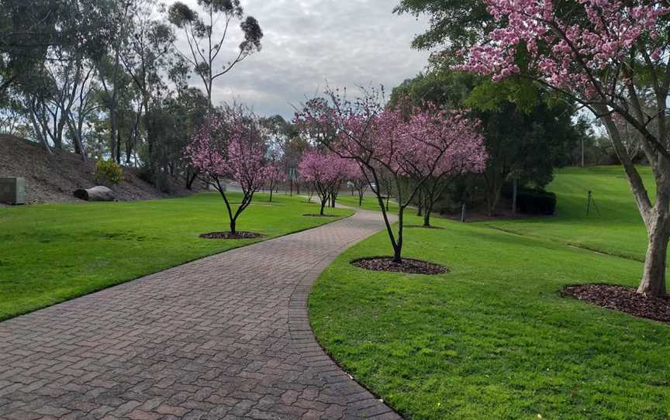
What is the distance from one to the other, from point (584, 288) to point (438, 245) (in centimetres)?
517

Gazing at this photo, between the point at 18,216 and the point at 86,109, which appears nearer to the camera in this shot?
the point at 18,216

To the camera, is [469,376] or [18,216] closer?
[469,376]

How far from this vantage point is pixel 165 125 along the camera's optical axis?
40188 mm

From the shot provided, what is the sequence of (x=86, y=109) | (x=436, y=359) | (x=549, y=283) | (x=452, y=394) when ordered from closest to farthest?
(x=452, y=394) < (x=436, y=359) < (x=549, y=283) < (x=86, y=109)

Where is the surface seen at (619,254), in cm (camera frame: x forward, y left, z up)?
(1555, -1041, -163)

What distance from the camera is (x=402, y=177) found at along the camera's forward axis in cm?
2936

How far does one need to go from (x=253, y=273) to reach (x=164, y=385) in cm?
429

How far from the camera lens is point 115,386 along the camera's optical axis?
3.37m

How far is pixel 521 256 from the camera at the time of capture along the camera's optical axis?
11.3 metres

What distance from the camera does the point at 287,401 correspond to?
3.21m

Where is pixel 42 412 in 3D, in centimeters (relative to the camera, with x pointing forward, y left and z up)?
(295, 203, -141)

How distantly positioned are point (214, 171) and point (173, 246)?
4.25 m

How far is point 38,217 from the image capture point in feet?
51.7

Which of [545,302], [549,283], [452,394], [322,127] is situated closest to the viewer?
[452,394]

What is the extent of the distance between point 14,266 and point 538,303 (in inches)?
342

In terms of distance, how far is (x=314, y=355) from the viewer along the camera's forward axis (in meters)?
4.09

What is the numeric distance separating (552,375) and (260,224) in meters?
13.7

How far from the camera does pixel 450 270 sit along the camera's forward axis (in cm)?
852

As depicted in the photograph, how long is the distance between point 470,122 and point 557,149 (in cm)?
1030

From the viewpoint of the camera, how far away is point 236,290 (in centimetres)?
647

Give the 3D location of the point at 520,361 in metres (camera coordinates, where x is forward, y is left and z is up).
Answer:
(3.99, -1.75, -1.42)

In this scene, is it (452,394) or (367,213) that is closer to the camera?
(452,394)
